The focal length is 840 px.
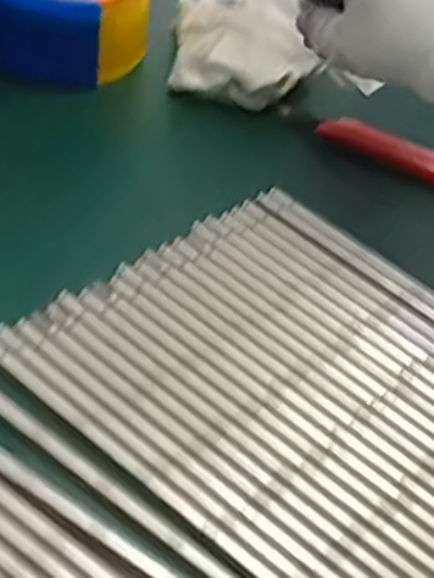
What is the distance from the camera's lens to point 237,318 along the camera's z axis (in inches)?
16.15

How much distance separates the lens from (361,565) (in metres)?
0.336

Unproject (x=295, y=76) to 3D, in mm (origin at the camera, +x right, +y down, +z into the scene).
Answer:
(47, -127, 496)

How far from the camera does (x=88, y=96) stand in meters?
0.526

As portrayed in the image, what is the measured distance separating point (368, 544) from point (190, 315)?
5.34 inches

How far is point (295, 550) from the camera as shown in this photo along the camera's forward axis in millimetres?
338

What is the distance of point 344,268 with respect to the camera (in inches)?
17.17

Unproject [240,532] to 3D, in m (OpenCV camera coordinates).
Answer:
(0.010, 0.098, 0.341)

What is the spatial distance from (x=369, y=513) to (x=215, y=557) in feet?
0.221

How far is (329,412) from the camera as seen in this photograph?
38.0 centimetres

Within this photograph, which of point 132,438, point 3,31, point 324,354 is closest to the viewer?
point 132,438

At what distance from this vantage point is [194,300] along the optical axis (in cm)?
41.3

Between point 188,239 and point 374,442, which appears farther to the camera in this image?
point 188,239

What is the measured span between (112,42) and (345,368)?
0.242m

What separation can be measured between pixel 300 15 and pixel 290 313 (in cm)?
15.5

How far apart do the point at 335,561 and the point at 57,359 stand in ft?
0.490

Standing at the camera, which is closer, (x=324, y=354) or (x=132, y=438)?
(x=132, y=438)

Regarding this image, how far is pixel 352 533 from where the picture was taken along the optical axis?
0.344m

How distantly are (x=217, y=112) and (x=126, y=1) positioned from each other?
83mm

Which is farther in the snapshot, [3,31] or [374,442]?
[3,31]

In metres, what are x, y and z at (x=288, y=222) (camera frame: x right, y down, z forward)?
(0.039, -0.036, 0.450)

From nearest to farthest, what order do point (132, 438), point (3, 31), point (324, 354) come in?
point (132, 438)
point (324, 354)
point (3, 31)

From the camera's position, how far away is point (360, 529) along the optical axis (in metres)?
0.345
